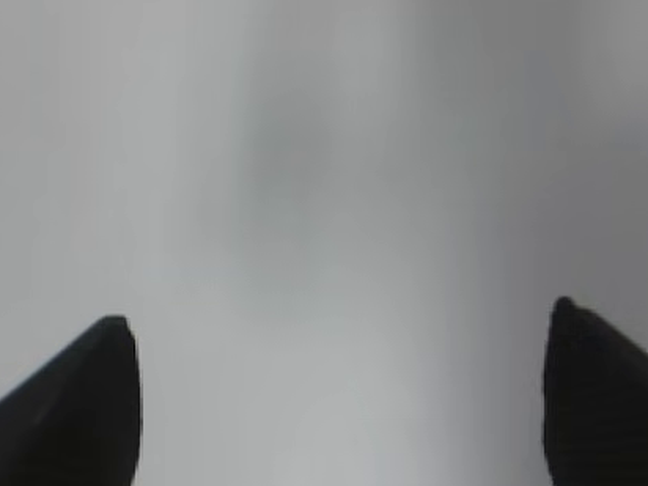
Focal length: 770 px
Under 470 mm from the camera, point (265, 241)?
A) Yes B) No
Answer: A
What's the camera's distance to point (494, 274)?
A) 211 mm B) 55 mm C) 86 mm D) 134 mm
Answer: A
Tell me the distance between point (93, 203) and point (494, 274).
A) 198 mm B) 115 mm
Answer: B
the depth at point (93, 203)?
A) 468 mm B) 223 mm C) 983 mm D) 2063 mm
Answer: B
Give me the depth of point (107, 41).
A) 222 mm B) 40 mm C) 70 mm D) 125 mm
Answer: A
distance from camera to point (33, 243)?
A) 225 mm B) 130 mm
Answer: A
